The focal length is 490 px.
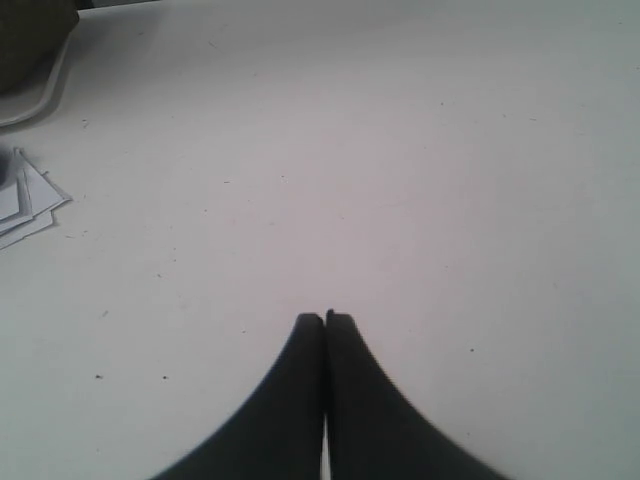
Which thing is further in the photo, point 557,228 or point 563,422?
point 557,228

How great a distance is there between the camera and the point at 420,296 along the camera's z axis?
27.7 cm

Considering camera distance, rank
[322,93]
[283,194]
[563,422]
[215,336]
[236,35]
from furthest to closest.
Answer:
[236,35], [322,93], [283,194], [215,336], [563,422]

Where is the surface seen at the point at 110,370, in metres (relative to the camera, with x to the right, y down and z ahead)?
(-0.111, 0.082, 0.266)

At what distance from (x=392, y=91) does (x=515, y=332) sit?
0.26 m

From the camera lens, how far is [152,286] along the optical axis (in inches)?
12.02

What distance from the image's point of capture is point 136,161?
405 mm

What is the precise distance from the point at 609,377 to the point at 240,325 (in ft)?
0.61

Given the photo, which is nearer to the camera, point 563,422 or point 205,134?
point 563,422

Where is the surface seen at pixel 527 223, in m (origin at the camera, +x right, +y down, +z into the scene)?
(0.131, 0.004, 0.309)

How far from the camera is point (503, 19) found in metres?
0.51

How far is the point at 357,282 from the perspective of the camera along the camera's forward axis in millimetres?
289

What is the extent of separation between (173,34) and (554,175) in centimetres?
44.6

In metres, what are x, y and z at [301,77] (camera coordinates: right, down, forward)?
(-0.016, -0.135, 0.474)

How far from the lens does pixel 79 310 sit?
11.77 inches

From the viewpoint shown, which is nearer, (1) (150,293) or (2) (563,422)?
(2) (563,422)

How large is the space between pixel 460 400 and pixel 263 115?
0.29m

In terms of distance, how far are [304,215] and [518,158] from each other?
0.522 feet

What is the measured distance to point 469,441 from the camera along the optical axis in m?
0.22

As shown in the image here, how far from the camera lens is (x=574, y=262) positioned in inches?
11.15

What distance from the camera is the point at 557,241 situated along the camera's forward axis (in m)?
0.30

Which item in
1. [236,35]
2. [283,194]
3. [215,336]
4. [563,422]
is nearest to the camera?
[563,422]
